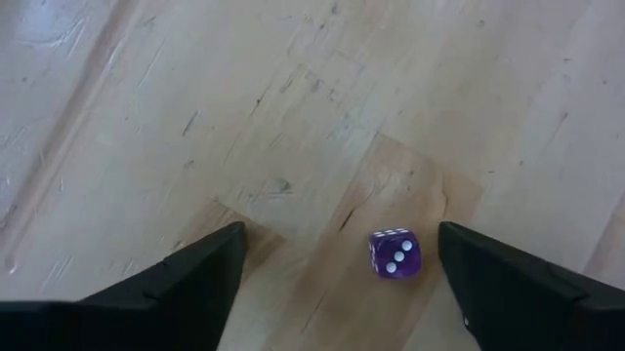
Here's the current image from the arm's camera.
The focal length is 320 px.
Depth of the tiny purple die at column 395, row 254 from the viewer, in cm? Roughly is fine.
Estimated at 10 cm.

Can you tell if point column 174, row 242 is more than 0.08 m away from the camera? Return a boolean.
True

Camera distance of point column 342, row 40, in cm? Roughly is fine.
It's 11 cm away.

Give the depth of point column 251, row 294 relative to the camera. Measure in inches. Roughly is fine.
The camera is 4 in from point column 251, row 294.

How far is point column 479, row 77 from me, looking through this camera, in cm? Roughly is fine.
Approximately 11 cm.

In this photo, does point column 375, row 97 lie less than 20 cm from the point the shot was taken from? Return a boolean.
True

